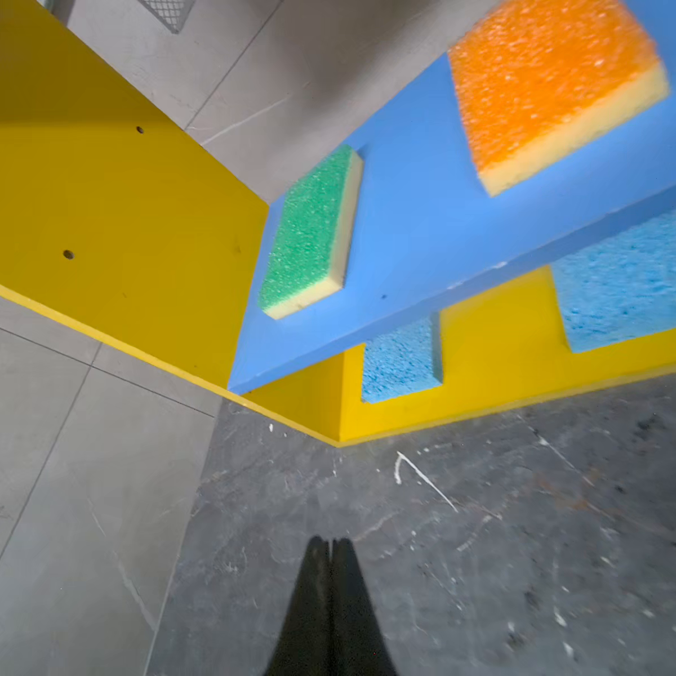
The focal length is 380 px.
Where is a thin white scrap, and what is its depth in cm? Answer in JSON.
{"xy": [399, 452], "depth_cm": 33.2}
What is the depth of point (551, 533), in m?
0.231
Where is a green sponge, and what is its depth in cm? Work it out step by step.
Pixel: (309, 254)
Edge pixels: (295, 311), (340, 147)
Span in the image = √((340 − 295)² + (311 − 147)²) = 170 px
Actual span ≈ 12.0 cm
Depth = focal length × actual span ÷ span in the image = 380 × 12.0 ÷ 170 = 26.8 cm
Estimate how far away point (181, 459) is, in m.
0.626
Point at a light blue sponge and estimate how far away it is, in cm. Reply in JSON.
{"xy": [636, 285], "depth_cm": 23.1}
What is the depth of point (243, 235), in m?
0.358
